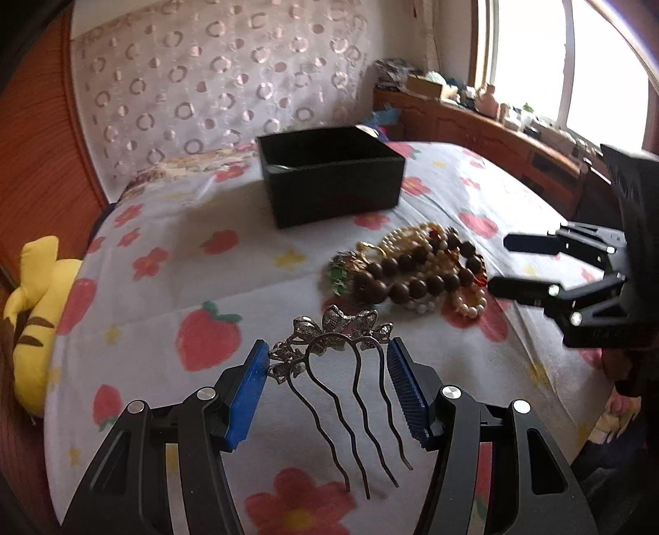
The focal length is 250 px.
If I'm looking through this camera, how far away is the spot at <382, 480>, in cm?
Its depth is about 9.5 cm.
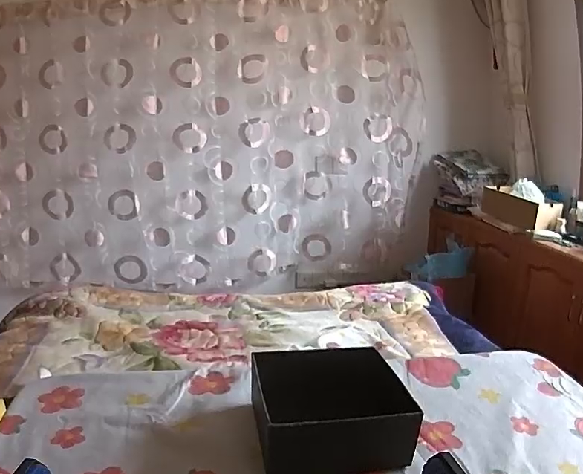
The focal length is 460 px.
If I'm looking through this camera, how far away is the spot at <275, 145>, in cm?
Its depth is about 219.7 cm.
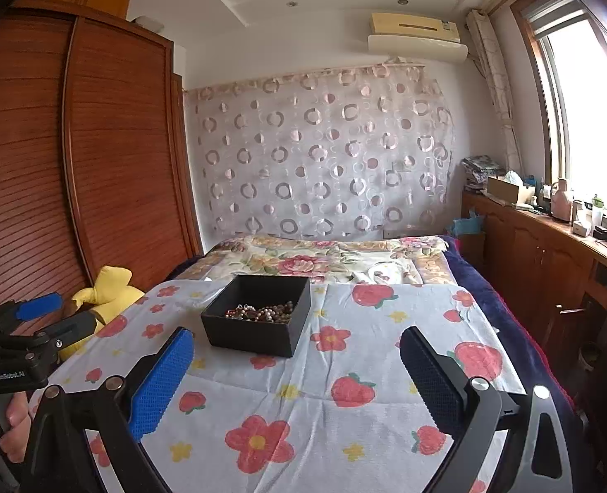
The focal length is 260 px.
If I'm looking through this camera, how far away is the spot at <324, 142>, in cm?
Its depth is about 199.5 cm.
